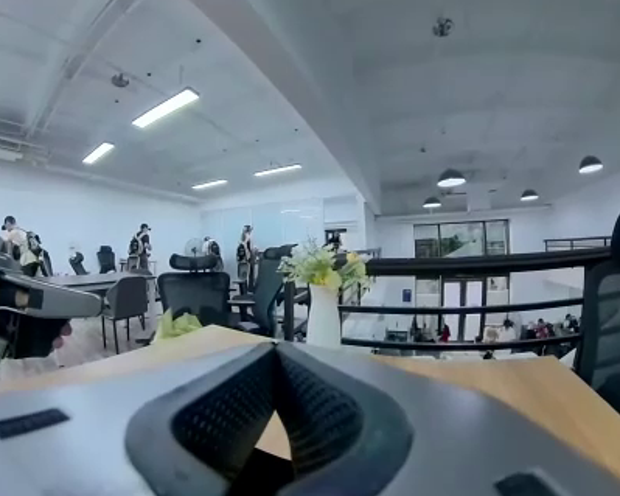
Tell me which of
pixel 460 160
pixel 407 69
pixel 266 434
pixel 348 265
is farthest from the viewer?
pixel 460 160

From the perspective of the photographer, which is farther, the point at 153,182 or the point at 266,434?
the point at 153,182

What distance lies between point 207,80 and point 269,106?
1140 millimetres

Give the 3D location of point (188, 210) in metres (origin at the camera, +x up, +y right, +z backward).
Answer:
(1.051, -3.513, -6.197)

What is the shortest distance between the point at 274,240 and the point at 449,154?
4.520 meters

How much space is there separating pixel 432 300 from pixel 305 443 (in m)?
7.854

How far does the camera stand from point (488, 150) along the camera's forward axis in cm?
432.1

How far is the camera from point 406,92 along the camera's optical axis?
3.091 metres

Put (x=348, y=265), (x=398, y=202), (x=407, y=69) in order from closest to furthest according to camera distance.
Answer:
1. (x=348, y=265)
2. (x=407, y=69)
3. (x=398, y=202)

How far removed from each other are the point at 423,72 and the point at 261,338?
3745 millimetres

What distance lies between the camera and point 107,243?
4.185 m

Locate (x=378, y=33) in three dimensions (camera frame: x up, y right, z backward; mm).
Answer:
(2431, 869, -2062)

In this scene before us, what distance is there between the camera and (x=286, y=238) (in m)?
5.525

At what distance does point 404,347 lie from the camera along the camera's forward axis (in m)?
1.036

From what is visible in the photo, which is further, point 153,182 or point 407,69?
point 153,182

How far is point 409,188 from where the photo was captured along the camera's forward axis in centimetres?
593.1

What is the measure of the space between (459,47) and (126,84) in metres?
3.947

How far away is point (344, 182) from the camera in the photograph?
5315mm

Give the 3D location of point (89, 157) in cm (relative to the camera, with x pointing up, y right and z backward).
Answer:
(160.8, -405.4, -303.4)

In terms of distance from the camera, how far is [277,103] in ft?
11.230

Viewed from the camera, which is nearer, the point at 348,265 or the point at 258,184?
the point at 348,265

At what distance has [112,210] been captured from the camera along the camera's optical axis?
4288 mm

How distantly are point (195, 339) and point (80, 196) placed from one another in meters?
5.534
